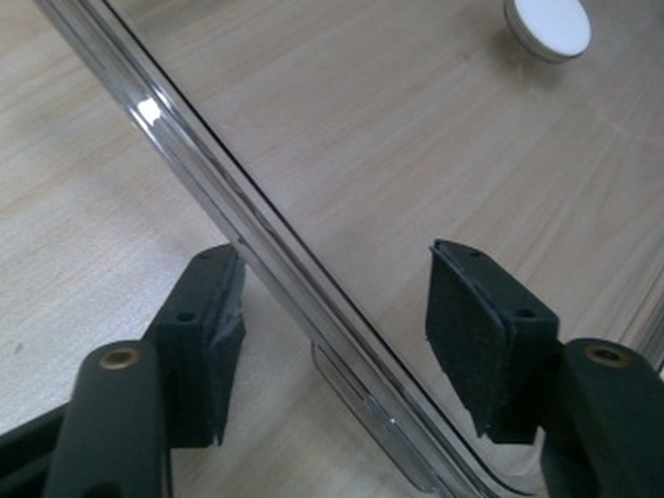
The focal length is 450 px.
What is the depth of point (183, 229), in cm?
12.4
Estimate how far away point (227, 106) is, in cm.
14.2
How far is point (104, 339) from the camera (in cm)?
11.0
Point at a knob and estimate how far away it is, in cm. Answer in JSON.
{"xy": [548, 23], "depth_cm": 17.1}
